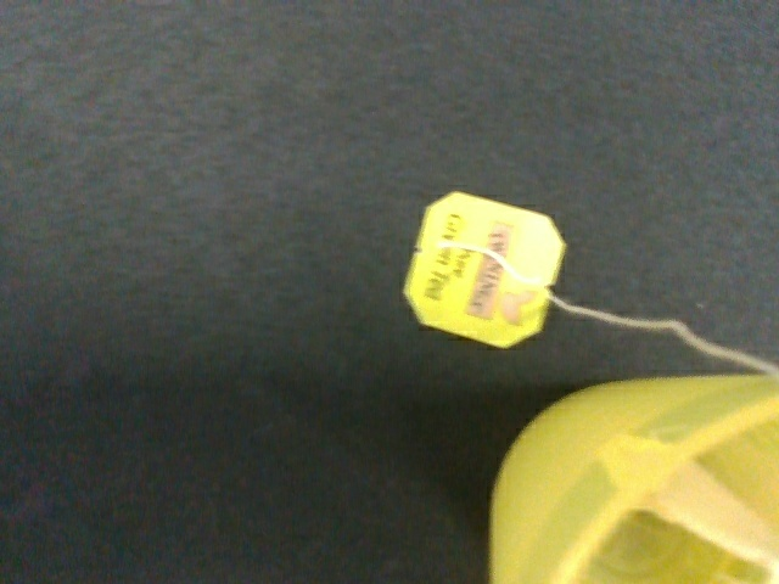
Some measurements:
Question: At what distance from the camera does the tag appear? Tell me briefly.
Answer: About 6 inches from the camera.

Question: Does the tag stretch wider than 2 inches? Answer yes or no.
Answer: no

